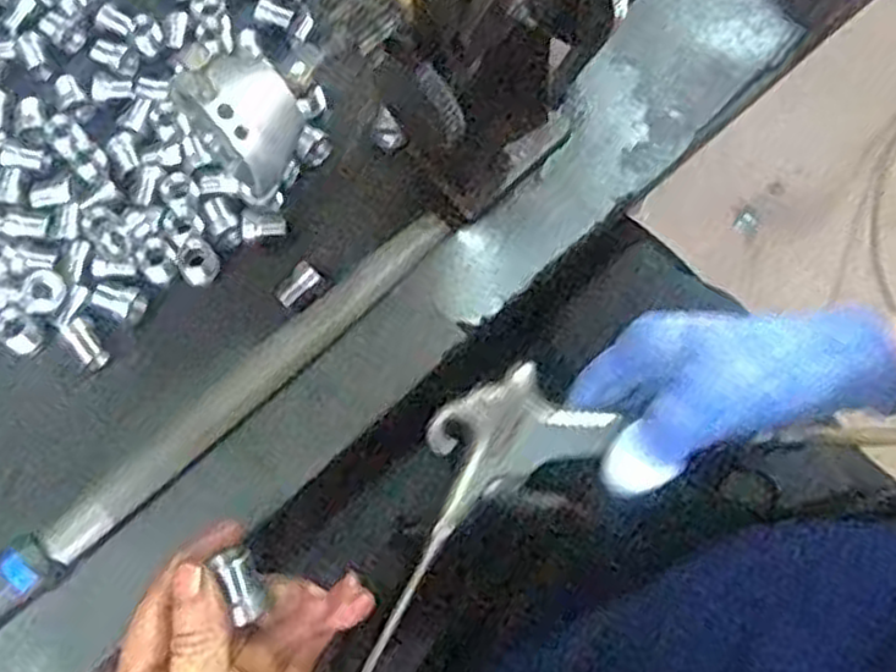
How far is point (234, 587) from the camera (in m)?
0.319
